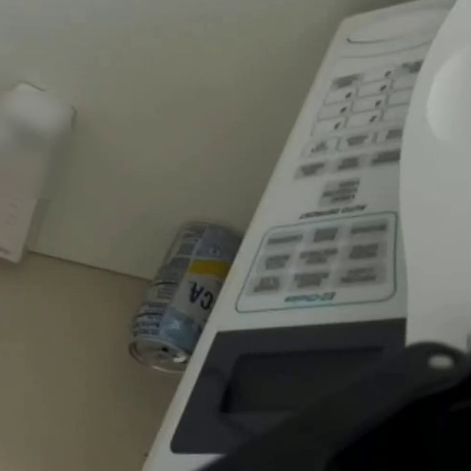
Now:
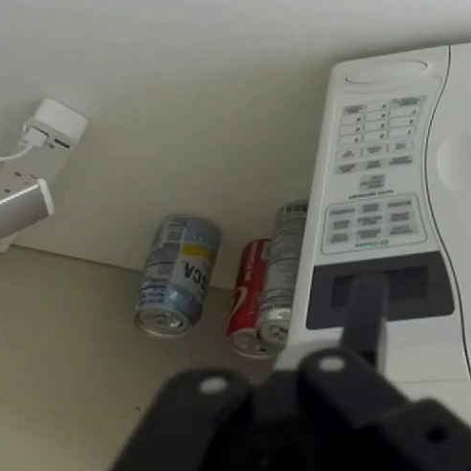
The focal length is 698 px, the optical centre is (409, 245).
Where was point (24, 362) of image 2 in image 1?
[24, 392]
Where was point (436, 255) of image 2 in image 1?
[399, 326]
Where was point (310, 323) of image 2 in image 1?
[176, 443]
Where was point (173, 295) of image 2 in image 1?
[173, 324]
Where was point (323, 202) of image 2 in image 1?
[264, 223]
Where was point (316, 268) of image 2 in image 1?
[218, 337]
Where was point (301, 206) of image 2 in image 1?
hidden
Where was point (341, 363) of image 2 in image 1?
on the gripper
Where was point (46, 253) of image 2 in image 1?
[70, 263]
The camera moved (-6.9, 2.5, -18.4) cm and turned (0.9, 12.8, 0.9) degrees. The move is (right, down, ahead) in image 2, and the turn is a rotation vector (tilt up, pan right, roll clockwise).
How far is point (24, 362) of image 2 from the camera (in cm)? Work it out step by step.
Match in image 1: (24, 392)
Lens distortion: small
With the camera's turn undone = (24, 392) rotated by (-0.9, -12.8, -0.9) degrees = (-212, 438)
Disparity in x = -212 − 24 = -236 px
Pixels from centre = -212 − 409 = -621 px
Depth = (focal length × move right − pixels from centre × move ahead) / disparity = (698 × (-6.9) − (-621) × (-18.4)) / (-236) = (-4816.2 − 11426.4) / (-236) = -16242.6 / (-236) = 68.8 cm
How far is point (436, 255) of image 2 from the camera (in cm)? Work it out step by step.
Match in image 1: (399, 326)
Lens distortion: small
With the camera's turn undone = (399, 326) rotated by (-0.9, -12.8, -0.9) degrees = (241, 341)
Disparity in x = 241 − 436 = -195 px
Pixels from centre = 241 − 409 = -168 px
Depth = (focal length × move right − pixels from centre × move ahead) / disparity = (698 × (-6.9) − (-168) × (-18.4)) / (-195) = (-4816.2 − 3091.2) / (-195) = -7907.4 / (-195) = 40.6 cm
